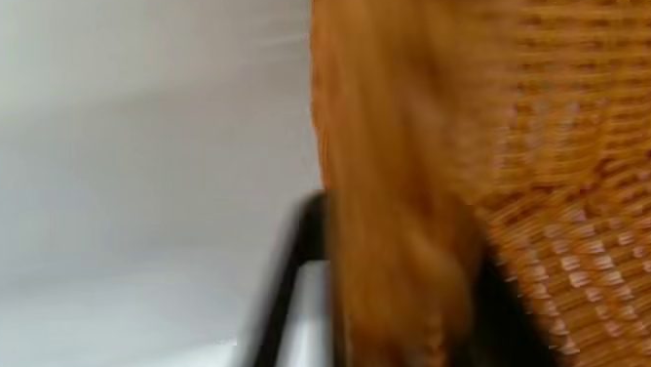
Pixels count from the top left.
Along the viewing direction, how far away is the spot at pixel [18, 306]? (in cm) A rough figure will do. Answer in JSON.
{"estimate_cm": 20}
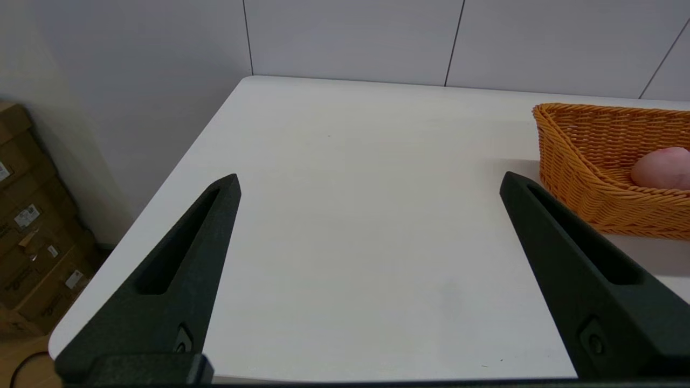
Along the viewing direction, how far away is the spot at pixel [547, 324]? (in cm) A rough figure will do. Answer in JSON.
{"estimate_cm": 31}
